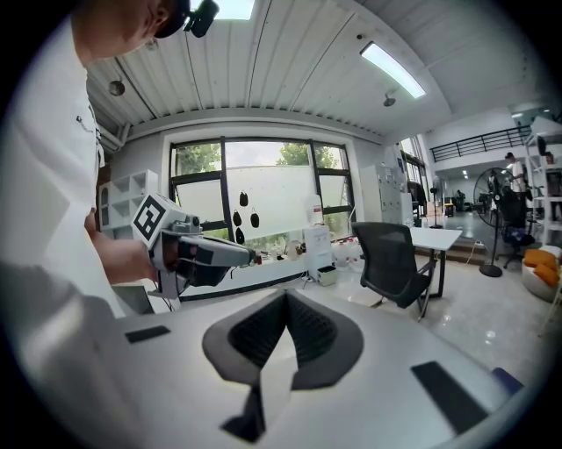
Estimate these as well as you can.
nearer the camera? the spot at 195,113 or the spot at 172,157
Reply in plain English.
Between the spot at 195,113 and the spot at 172,157, the lens is nearest to the spot at 195,113.
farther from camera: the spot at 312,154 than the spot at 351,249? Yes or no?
Yes.
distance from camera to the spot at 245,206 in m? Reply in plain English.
The distance between the lens and the spot at 245,206 is 2.19 meters.
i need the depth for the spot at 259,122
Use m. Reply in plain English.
Looking through the camera, the spot at 259,122 is about 1.89 meters away.
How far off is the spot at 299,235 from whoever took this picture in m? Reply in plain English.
The spot at 299,235 has a depth from the camera of 2.50 meters.
